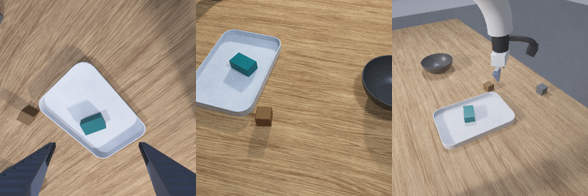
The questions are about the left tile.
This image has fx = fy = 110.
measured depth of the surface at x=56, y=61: 0.308m.
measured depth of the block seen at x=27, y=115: 0.328m.
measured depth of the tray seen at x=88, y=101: 0.351m.
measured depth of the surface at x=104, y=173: 0.483m.
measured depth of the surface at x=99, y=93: 0.340m.
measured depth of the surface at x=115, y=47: 0.294m.
